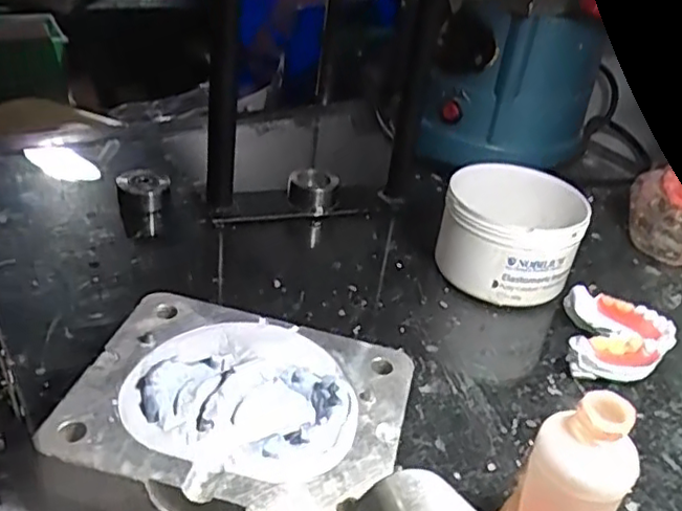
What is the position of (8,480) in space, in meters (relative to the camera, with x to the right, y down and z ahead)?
(-0.144, 0.097, 0.295)

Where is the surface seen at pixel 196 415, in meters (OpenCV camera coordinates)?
(-0.061, 0.068, 0.290)

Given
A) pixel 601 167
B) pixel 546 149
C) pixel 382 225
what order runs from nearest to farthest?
1. pixel 382 225
2. pixel 546 149
3. pixel 601 167

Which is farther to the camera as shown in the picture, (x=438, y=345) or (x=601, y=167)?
(x=601, y=167)

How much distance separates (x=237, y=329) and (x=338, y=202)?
0.196 m

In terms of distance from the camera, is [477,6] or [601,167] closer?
[477,6]

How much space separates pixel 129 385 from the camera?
0.960 ft

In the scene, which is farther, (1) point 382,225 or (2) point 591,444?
(1) point 382,225

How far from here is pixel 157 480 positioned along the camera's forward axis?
25.9cm

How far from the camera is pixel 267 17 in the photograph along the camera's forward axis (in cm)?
82.2

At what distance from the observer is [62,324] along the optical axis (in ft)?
1.240

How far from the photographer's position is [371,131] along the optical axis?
680 millimetres

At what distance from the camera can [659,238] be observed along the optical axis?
1.640ft

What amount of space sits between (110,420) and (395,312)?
0.191m

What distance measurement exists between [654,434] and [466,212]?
161 millimetres

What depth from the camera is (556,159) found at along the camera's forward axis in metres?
0.594

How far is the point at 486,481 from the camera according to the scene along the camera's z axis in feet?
1.067

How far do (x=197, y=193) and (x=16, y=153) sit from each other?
0.166 m

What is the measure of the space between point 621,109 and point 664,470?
416 millimetres

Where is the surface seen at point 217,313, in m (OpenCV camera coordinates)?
(-0.062, 0.029, 0.340)

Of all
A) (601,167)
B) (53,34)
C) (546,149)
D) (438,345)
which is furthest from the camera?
(53,34)

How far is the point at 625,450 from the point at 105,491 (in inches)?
7.73

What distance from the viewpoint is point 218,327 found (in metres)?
0.332
